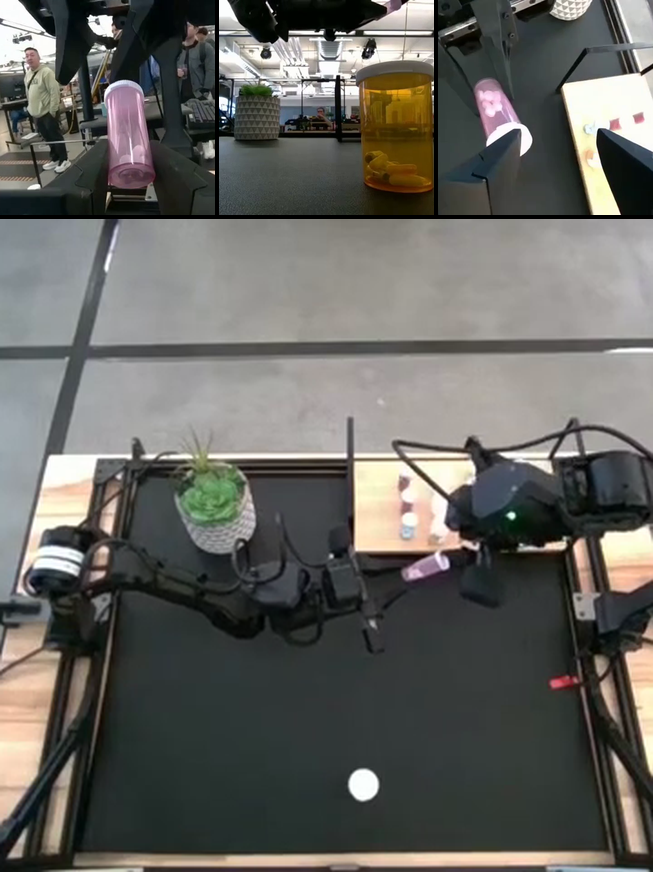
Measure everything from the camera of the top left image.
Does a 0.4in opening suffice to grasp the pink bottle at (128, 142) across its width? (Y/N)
N
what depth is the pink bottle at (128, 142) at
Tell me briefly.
From where the picture was taken, the pink bottle at (128, 142) is about 3.8in away.
